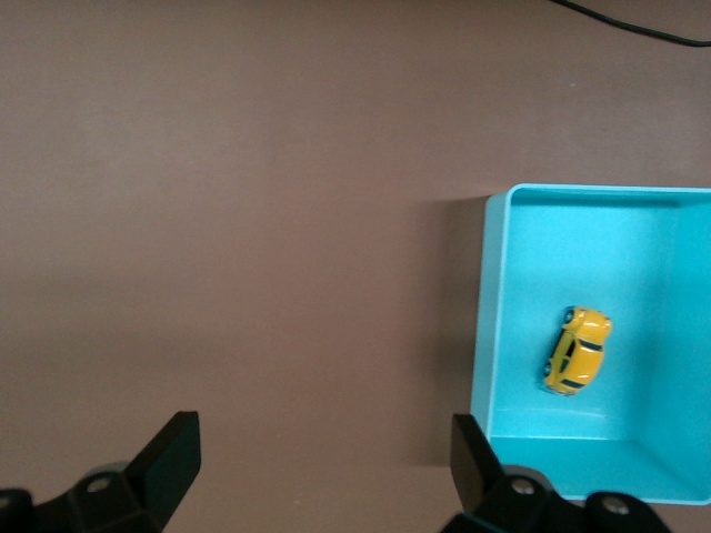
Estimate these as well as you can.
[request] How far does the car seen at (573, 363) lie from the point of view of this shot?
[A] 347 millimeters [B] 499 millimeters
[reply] [B]
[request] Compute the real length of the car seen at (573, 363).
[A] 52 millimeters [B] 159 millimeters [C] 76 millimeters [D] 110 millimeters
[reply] [D]
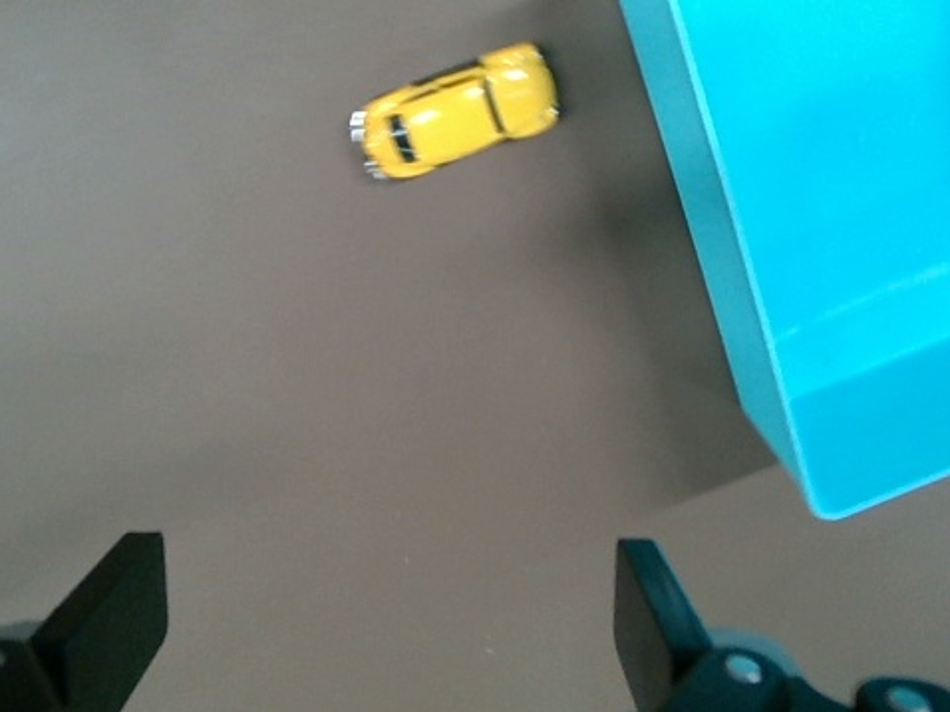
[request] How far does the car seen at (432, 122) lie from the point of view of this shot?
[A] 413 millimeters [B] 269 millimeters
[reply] [A]
